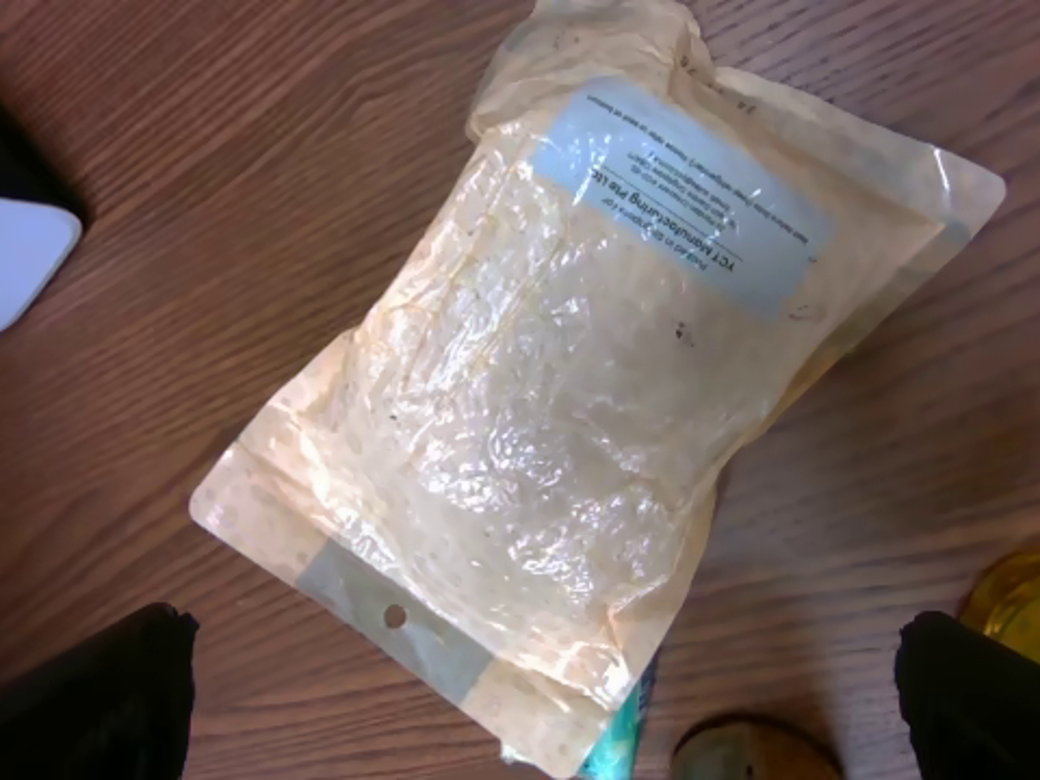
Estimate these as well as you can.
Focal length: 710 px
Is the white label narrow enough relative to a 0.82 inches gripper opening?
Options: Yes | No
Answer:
No
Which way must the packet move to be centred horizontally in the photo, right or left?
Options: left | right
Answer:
left
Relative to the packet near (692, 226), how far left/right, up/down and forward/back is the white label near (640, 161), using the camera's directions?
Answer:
left 0.6 inches, up 0.6 inches, back 0.2 inches
